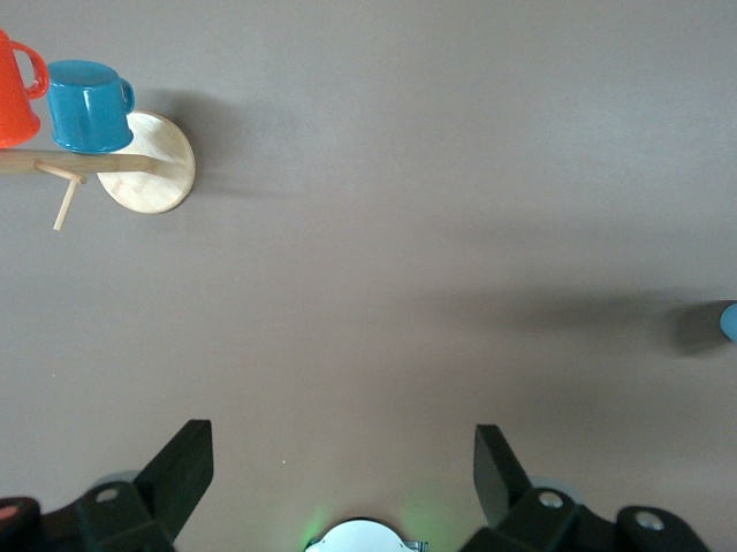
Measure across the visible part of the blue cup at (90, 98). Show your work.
Actual span ≈ 9.1 cm
Edges: (90, 61), (90, 153)
Span in the image = 153 - 61 = 92 px
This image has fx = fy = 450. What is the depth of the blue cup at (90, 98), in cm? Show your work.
Depth = focal length · actual span / span in the image = 450 · 9.1 / 92 = 44.5 cm
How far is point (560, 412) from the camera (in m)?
0.664
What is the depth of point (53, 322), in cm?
65.4
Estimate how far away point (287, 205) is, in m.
0.602
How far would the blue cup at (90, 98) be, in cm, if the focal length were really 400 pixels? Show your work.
Depth = focal length · actual span / span in the image = 400 · 9.1 / 92 = 39.6 cm
